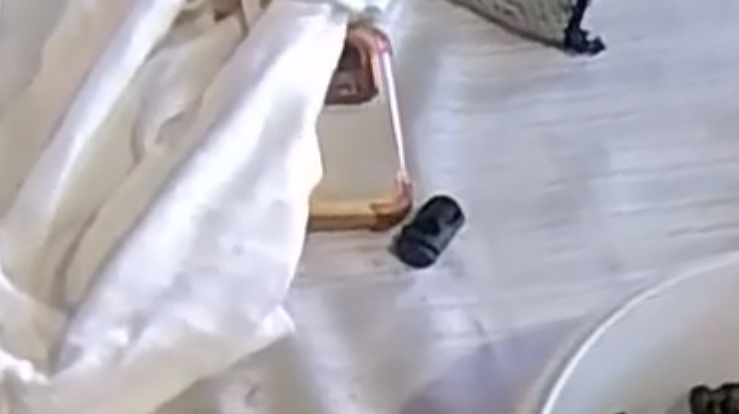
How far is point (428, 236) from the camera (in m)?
0.390
